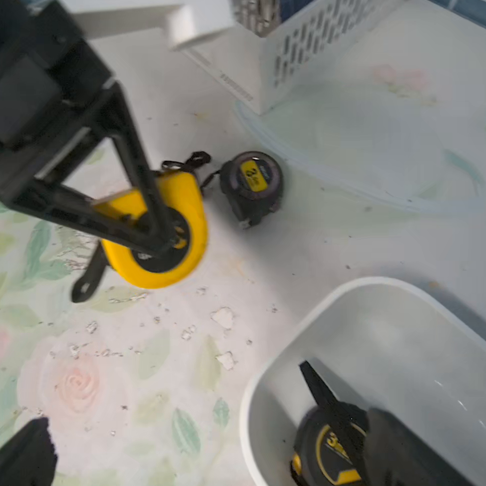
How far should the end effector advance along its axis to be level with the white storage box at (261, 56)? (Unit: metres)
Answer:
0.31 m
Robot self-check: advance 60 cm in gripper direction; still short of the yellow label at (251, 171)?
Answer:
no
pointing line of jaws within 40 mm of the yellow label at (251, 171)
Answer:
no
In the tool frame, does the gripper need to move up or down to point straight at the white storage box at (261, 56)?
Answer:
up
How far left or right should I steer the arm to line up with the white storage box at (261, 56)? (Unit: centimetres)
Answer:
6 cm right
